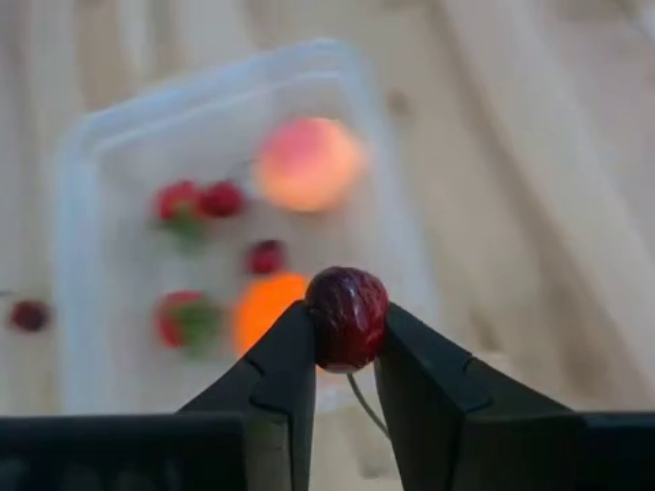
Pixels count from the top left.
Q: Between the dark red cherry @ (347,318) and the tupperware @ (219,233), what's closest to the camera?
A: The dark red cherry.
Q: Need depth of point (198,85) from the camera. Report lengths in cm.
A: 23 cm.
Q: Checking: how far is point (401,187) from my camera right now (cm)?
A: 26 cm.
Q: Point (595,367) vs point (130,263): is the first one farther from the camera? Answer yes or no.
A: No.
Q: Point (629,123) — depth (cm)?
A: 25 cm.
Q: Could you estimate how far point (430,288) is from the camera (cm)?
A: 25 cm.
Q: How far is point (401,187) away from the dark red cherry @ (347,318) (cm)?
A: 18 cm.
